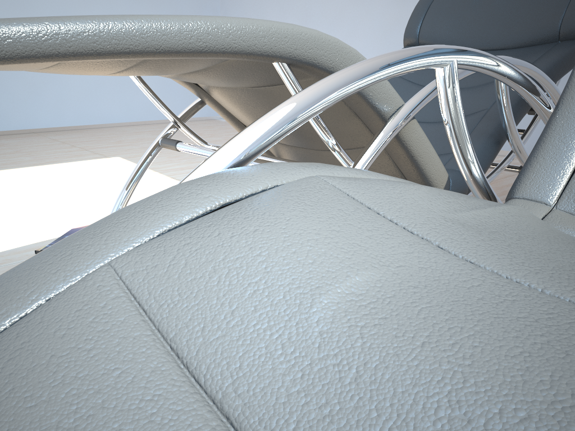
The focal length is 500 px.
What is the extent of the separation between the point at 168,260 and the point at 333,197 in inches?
5.6

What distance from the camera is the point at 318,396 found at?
22 cm

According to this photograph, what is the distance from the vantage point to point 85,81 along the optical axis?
17.2 feet

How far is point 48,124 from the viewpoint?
16.7ft

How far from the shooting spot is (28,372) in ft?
0.82

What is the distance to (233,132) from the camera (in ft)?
16.7

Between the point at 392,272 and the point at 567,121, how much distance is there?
75cm

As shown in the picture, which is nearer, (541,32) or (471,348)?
(471,348)

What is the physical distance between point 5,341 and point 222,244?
0.43ft

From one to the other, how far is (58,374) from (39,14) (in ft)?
18.1

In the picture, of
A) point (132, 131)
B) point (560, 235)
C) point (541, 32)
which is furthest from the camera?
point (132, 131)

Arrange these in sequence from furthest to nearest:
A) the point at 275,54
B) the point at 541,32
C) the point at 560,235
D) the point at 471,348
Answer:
the point at 541,32, the point at 275,54, the point at 560,235, the point at 471,348

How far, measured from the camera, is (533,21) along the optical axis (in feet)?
5.76

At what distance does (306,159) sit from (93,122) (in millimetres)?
4577

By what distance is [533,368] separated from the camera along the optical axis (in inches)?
8.3

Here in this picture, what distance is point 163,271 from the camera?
0.31 meters

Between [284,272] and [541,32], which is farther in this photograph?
[541,32]

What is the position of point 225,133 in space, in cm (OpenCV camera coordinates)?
(-62, -82, 501)

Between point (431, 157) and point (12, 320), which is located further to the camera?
point (431, 157)

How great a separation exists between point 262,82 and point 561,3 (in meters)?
1.26

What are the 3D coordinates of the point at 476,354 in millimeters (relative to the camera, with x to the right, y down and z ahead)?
(84, 62, 222)

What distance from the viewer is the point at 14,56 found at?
0.61 m

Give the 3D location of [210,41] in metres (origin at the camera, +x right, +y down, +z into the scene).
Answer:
(-0.12, -0.26, 0.75)
